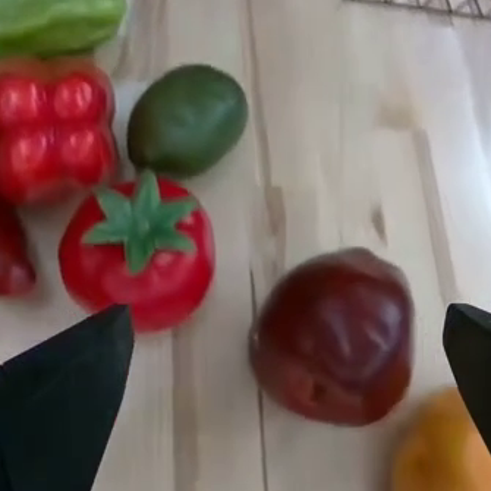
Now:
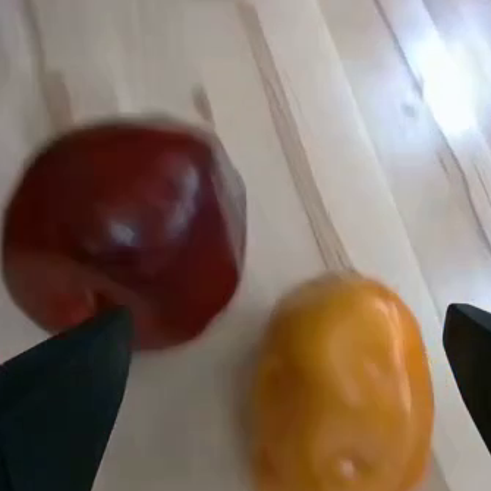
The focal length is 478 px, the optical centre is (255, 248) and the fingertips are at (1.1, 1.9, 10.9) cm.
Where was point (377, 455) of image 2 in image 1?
out of view
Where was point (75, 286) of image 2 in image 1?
[306, 378]
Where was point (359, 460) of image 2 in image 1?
out of view
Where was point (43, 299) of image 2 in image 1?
[280, 381]
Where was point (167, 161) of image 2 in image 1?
[379, 303]
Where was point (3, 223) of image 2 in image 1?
[259, 322]
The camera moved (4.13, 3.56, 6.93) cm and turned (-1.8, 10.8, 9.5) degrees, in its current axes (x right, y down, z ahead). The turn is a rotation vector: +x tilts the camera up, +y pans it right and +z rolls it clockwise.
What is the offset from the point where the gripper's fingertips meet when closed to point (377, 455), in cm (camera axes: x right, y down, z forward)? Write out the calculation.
In image 1: out of view, so can't triangulate
Depth by eye ~ 13.9 cm
Right of the camera = (x - centre x) * depth / focal length = (377 - 255) * 13.9 / 478 = 3.5 cm
Down from the camera = (y - centre y) * depth / focal length = (455 - 248) * 13.9 / 478 = 6.0 cm
Offset = (right, down, depth) - fingertips = (3.5, 6.0, 13.9) - (1.1, 1.9, 10.9) = (2.4, 4.1, 3.0) cm
Between the fingers? no
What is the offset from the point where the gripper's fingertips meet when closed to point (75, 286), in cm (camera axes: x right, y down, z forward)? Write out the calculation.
In image 1: (306, 378)
Lens distortion: small
With the camera's turn undone = (306, 378) rotated by (1.8, -10.8, -9.5) degrees = (235, 359)
Shift in x = 235 - 75 = 160 px
Pixels from centre = 235 - 255 = -20 px
Depth = (focal length * move right - pixels from centre * move ahead) / shift = (478 * 4.13 - (-20) * 6.93) / 160 = (1974.14 - (-138.6)) / 160 = 2112.74 / 160 = 13.2 cm
Right of the camera = (x - centre x) * depth / focal length = (75 - 255) * 13.2 / 478 = -5.0 cm
Down from the camera = (y - centre y) * depth / focal length = (286 - 248) * 13.2 / 478 = 1.0 cm
Offset = (right, down, depth) - fingertips = (-5.0, 1.0, 13.2) - (1.1, 1.9, 10.9) = (-6.1, -0.9, 2.3) cm
Between the fingers? no
